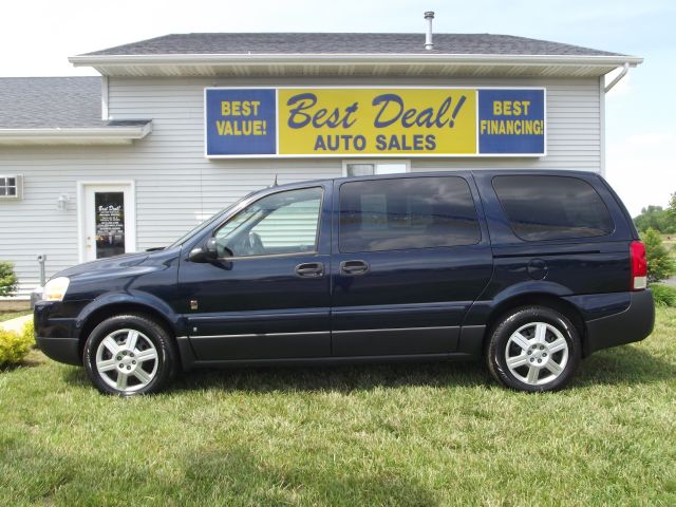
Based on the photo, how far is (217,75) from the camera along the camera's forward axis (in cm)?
970

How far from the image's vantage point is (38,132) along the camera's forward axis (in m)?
9.05

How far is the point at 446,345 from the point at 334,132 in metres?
6.24

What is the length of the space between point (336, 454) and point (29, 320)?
16.1 feet

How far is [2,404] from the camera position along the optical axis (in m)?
3.97

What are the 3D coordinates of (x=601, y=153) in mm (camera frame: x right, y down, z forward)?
(5056, -1915, 10070)

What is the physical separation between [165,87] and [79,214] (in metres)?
2.84

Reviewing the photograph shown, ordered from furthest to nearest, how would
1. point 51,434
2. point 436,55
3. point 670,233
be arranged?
1. point 670,233
2. point 436,55
3. point 51,434

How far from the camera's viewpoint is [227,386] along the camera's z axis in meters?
4.37

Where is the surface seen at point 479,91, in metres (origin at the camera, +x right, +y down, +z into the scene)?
(2.58, -2.97, 9.62)

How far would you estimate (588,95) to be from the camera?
10.0 meters

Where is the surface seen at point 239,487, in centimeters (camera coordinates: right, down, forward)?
(-50, 118, 265)

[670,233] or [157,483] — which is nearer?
[157,483]

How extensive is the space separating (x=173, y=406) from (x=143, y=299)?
841mm

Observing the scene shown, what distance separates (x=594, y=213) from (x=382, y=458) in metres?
2.65

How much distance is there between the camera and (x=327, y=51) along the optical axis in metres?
10.0

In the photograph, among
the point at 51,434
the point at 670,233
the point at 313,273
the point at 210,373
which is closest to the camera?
the point at 51,434

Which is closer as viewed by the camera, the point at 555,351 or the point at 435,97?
the point at 555,351

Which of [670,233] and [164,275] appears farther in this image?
[670,233]

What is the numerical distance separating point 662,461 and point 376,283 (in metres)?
2.09

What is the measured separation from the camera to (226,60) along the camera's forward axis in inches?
361

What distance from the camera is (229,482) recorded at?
271 cm

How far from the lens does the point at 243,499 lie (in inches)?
99.7
